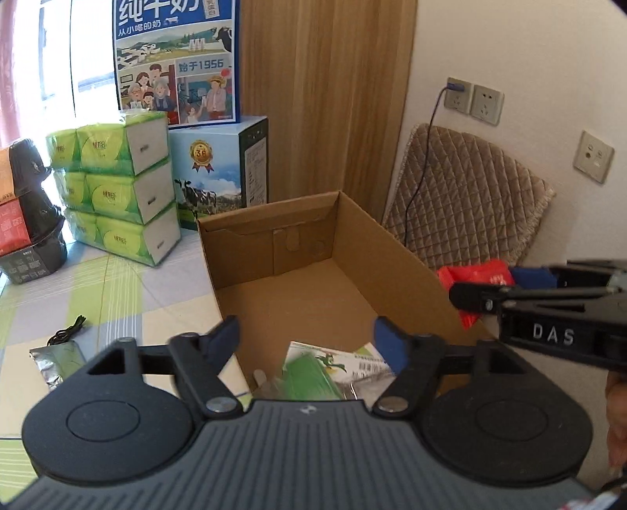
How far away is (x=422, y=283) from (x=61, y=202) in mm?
667

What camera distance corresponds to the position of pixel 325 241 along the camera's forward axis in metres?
0.473

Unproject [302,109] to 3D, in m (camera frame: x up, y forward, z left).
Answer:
(0.329, 0.634, 0.013)

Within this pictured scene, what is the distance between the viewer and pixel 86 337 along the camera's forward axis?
12.98 inches

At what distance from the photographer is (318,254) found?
486 mm

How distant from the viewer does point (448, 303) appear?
0.277 metres

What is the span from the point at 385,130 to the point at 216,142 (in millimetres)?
555

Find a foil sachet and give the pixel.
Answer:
(55, 361)

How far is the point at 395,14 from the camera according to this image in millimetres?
572

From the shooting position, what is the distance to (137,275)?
1.458ft

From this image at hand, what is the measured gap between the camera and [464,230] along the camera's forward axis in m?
0.650

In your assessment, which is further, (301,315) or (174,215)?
(174,215)

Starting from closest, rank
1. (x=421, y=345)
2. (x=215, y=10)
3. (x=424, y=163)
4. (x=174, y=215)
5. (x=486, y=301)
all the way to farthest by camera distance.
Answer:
(x=421, y=345), (x=486, y=301), (x=215, y=10), (x=174, y=215), (x=424, y=163)

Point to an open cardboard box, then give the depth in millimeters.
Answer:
(376, 243), 378 millimeters

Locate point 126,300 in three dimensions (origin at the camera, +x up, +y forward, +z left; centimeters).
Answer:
(-8.1, 39.9, 29.0)

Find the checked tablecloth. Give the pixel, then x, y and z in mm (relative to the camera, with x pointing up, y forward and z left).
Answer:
[117, 294], at (-74, 404, 313)

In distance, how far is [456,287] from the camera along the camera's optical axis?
6.72 inches

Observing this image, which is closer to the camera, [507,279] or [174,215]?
[507,279]

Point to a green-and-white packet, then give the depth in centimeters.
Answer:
(318, 371), 26.8 centimeters

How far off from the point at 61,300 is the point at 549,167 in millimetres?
1006

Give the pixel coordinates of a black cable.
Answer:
(69, 332)

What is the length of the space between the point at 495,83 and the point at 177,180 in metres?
0.739
